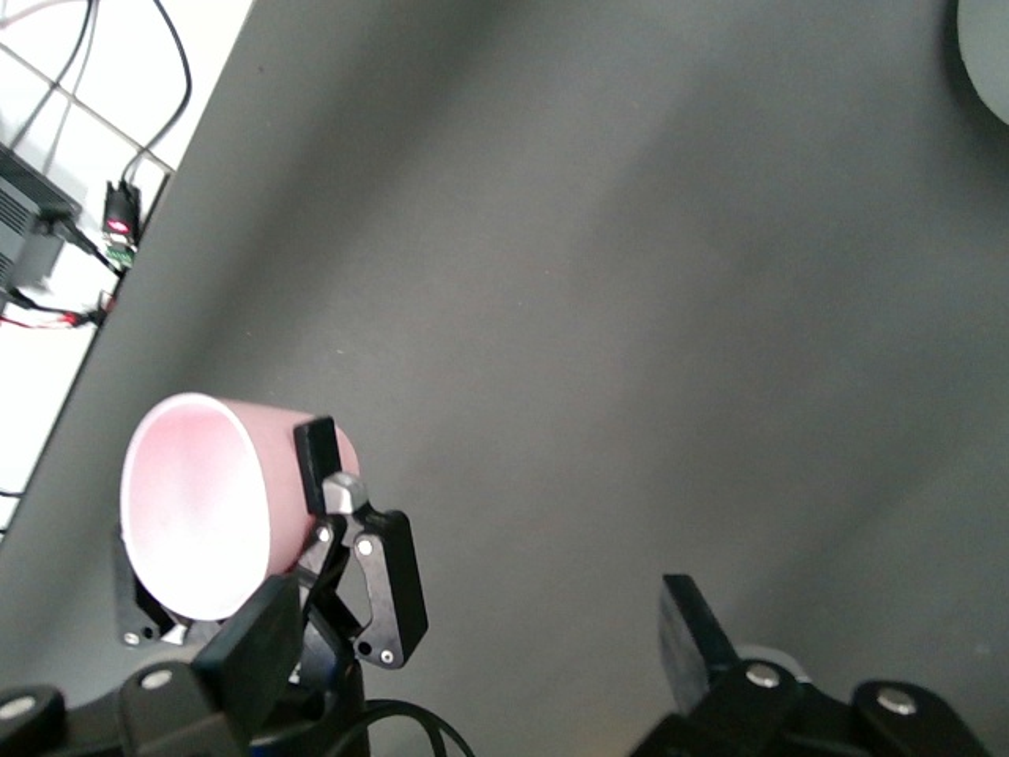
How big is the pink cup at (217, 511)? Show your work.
Actual span ≈ 10.5 cm
Edges: (197, 621), (238, 400)
Span in pixels = √((238 − 197)² + (621 − 400)²) = 225 px
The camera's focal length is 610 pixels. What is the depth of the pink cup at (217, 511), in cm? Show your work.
Distance = focal length × actual span ÷ span in pixels = 610 × 10.5 ÷ 225 = 28.5 cm
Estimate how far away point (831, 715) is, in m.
0.101
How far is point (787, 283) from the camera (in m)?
0.579
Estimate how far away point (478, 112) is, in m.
0.569
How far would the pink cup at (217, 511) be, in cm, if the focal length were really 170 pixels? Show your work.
Distance = focal length × actual span ÷ span in pixels = 170 × 10.5 ÷ 225 = 7.9 cm
